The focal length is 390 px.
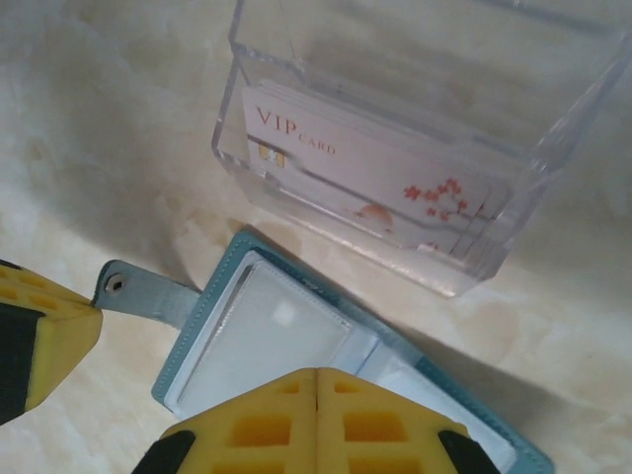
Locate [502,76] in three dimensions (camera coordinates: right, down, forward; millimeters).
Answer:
(72, -64, 150)

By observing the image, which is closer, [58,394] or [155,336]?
[155,336]

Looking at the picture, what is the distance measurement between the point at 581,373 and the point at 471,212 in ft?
0.288

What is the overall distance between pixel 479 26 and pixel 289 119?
3.46 inches

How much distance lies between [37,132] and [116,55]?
6.7 cm

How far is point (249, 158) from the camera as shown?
7.23 inches

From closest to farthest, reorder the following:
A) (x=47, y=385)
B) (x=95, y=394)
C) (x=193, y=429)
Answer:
(x=193, y=429) → (x=47, y=385) → (x=95, y=394)

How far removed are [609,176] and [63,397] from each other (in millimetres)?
295

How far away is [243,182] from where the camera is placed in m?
0.184

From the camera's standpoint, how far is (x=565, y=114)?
0.475ft

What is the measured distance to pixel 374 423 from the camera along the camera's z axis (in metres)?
0.071

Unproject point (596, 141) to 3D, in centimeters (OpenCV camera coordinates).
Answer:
(10.4, -3.7, 14.3)

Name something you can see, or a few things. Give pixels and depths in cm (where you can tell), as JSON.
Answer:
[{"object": "pale card", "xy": [375, 183], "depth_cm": 13.0}, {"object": "clear tray", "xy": [425, 89]}]

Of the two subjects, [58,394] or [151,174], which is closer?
[151,174]

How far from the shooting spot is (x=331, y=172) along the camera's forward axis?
0.137 m

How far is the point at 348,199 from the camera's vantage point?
14.4 centimetres

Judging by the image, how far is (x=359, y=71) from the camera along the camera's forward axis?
16.5 centimetres

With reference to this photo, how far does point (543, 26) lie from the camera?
0.145 metres
